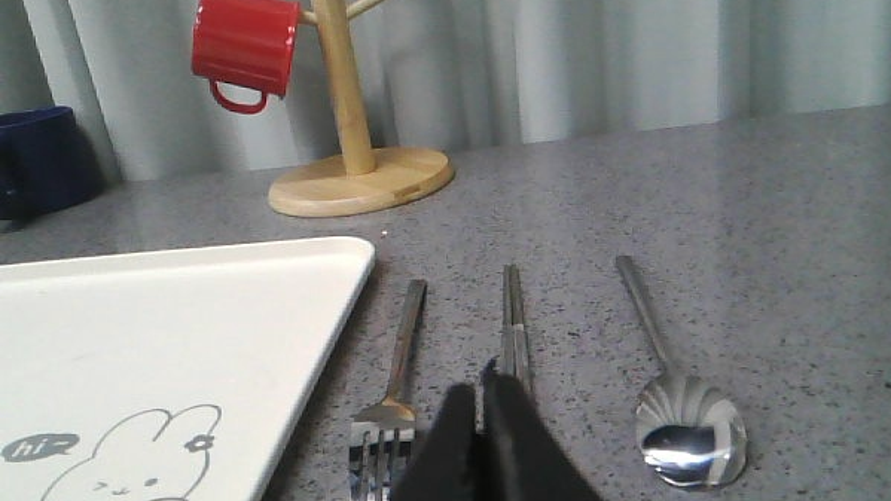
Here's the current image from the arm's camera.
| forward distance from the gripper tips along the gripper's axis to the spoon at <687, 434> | 0.114 m |
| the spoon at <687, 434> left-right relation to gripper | right |
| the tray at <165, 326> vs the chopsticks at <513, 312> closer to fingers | the chopsticks |
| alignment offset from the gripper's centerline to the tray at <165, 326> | left by 0.169 m; down by 0.115 m |
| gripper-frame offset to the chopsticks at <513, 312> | right by 0.016 m; down by 0.093 m; forward by 0.228 m |
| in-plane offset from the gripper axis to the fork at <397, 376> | left by 0.036 m; down by 0.098 m |
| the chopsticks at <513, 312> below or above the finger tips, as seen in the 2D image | above |
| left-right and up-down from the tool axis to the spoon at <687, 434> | right by 0.070 m; down by 0.081 m |
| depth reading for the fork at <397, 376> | 0.317 m |
